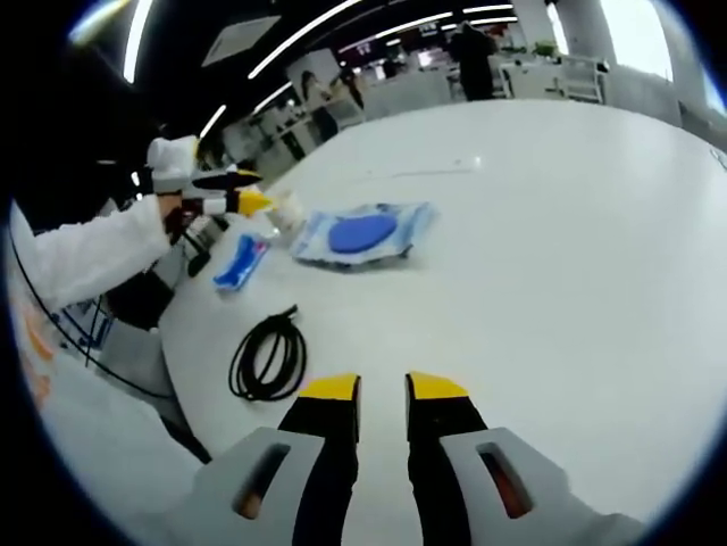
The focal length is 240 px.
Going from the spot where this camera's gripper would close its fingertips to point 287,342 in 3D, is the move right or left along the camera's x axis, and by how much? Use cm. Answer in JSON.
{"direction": "left", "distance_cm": 11.0}

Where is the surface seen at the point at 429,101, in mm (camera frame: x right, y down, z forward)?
(244, -738, 874)

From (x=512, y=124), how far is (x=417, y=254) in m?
0.48

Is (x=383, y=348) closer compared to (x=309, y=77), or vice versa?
(x=383, y=348)

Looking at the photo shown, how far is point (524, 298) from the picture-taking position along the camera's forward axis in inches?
7.31

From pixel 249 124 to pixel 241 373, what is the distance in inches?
208.60

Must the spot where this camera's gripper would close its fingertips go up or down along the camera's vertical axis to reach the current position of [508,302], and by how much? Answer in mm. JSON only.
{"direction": "up", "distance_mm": 24}

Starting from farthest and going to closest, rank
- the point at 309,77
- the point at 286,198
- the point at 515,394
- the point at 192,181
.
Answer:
the point at 309,77 > the point at 286,198 > the point at 192,181 > the point at 515,394

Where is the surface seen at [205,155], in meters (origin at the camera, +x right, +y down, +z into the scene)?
(-3.683, -2.412, 3.819)

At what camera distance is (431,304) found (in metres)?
0.23

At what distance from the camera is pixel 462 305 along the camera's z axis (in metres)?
0.21

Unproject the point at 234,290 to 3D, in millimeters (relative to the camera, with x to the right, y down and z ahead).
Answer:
(-269, 45, 403)

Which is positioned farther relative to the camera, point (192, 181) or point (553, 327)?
point (192, 181)

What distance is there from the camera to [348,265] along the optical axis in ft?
1.02

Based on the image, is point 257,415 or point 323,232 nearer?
point 257,415

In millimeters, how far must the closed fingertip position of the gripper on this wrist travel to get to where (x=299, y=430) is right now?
80

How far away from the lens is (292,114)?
380.9 cm

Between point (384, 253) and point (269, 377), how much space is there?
19.9 cm

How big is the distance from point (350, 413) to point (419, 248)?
0.23 m

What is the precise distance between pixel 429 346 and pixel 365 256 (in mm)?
142

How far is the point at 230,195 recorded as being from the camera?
290 millimetres

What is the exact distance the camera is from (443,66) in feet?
7.53

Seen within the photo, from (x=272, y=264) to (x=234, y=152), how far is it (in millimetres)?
5177

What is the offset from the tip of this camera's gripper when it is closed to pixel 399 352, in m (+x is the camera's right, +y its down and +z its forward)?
(0.010, 0.020, 0.076)

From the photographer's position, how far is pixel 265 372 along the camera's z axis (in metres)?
0.22

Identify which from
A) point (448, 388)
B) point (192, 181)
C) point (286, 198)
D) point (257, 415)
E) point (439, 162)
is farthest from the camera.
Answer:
point (439, 162)

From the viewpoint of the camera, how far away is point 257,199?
0.31 meters
